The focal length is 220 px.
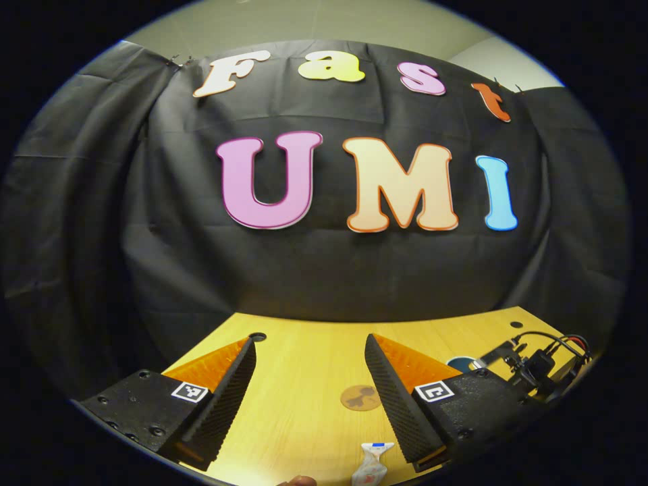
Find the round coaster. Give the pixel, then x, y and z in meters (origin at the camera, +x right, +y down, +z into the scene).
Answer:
(361, 398), at (0.076, 0.328, 0.299)

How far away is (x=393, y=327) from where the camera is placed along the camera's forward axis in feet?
1.897

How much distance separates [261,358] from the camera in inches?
16.55

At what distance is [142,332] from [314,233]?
2.429 ft

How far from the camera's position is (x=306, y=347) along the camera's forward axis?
481 mm

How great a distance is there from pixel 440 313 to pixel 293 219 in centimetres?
58.3

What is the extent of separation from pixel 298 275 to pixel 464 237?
0.528 metres

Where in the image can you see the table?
(298, 419)

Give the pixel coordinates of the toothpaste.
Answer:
(373, 462)

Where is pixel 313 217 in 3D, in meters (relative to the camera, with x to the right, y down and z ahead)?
(-0.028, -0.077, 0.574)

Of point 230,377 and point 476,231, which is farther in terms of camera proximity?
point 476,231

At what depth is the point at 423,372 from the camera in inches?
3.27

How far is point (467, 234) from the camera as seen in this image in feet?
1.878

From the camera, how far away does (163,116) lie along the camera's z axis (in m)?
0.486

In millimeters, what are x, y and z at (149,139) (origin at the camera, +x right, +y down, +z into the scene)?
(-612, -429, 491)

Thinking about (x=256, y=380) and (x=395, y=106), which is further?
(x=395, y=106)

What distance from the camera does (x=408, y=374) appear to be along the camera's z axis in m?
0.084

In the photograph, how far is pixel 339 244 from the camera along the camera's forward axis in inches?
23.17

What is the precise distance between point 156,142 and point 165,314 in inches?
26.98
